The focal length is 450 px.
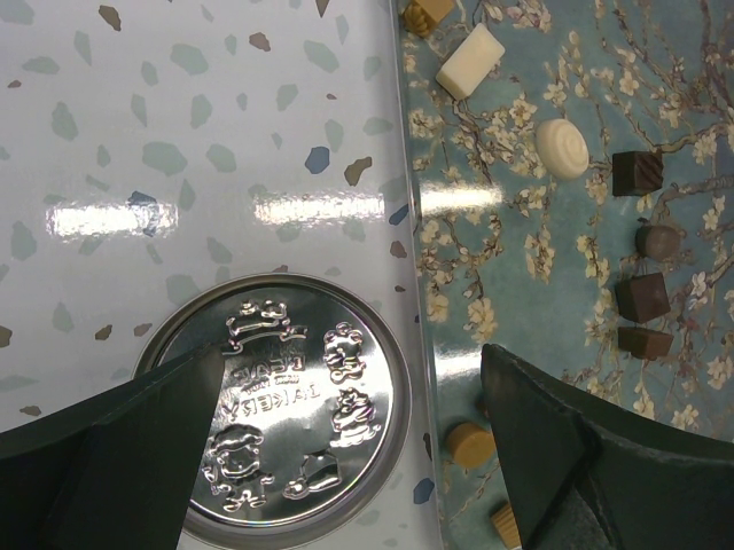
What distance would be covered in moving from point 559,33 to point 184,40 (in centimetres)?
21.6

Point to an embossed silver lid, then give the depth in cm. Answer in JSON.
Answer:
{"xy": [287, 424], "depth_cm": 23.3}

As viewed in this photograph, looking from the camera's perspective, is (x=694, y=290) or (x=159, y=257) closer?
(x=159, y=257)

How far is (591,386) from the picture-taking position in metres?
0.283

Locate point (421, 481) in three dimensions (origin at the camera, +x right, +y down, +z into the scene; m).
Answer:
(0.027, 0.117, 0.256)

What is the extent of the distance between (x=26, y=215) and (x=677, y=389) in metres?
0.393

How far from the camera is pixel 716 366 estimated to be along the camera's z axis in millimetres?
316

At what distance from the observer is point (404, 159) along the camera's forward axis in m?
0.244

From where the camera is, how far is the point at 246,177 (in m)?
0.225

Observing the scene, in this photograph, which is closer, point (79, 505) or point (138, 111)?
point (79, 505)

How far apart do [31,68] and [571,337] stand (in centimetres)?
31.5

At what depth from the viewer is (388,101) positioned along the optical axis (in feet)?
0.807

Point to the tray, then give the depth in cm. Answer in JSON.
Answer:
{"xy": [505, 287], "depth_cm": 26.3}

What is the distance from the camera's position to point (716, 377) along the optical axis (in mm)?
316

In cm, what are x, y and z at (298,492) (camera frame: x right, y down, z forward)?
(-4.0, 11.3, 23.5)

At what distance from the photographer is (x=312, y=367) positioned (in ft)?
0.773

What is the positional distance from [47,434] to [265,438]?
0.539ft

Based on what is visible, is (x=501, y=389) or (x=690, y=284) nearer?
(x=501, y=389)

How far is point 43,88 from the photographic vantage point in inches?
7.80
